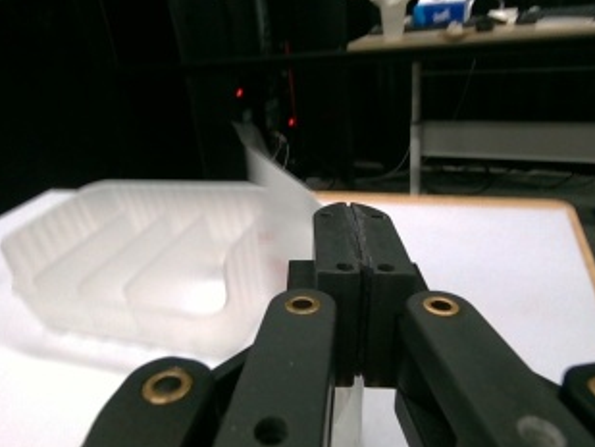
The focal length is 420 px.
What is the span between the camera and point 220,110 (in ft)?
5.312

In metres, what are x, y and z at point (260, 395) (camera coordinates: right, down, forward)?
(-0.005, 0.022, 0.053)

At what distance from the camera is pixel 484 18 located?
1.222 m

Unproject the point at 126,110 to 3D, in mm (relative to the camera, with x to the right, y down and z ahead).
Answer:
(-631, -416, 1562)

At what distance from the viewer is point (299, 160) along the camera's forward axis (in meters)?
2.164

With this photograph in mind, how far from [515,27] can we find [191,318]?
48.59 inches

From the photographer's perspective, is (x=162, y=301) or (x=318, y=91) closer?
(x=162, y=301)

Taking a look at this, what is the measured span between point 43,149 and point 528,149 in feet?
5.496

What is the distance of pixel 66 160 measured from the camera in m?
1.393

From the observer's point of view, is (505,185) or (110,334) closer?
(110,334)

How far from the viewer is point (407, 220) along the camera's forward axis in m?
0.480

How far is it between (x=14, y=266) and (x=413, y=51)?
0.998 metres

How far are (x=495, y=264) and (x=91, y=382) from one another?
0.364 m

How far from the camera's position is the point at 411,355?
0.072 metres

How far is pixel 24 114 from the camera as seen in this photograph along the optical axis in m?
1.247

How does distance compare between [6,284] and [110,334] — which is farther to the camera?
[6,284]

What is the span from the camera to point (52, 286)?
37.4 cm

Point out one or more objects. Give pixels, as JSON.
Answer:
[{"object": "pouch", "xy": [276, 180]}]
